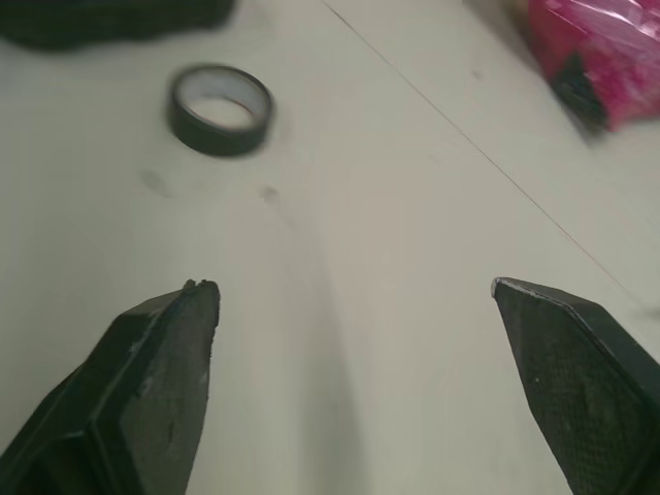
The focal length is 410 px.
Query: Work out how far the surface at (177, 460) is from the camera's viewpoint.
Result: ~0.068 metres
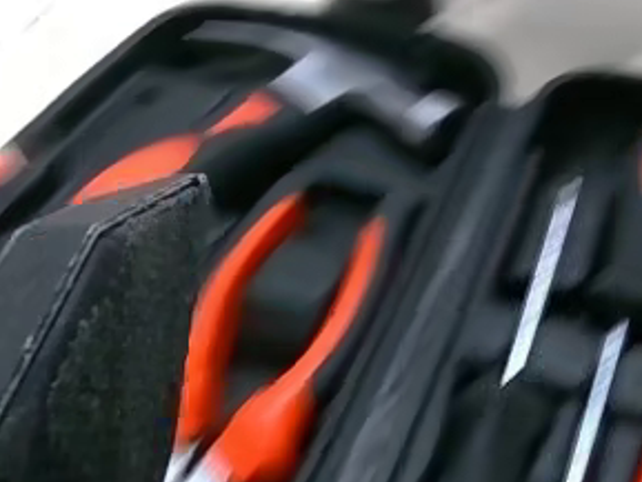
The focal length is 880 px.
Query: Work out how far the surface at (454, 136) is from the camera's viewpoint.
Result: ~0.285 metres
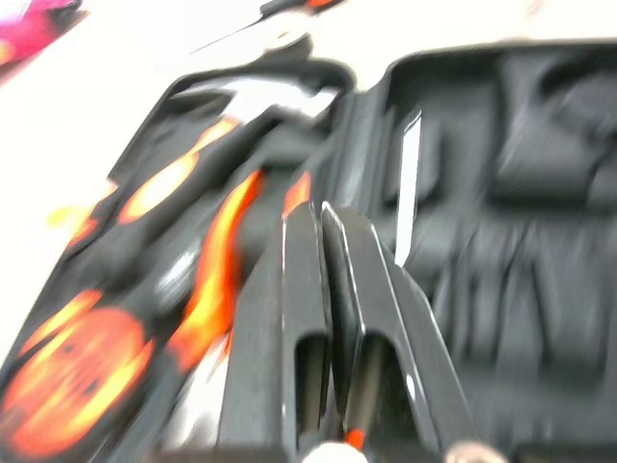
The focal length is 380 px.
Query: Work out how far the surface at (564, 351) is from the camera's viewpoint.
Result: ~0.128 metres
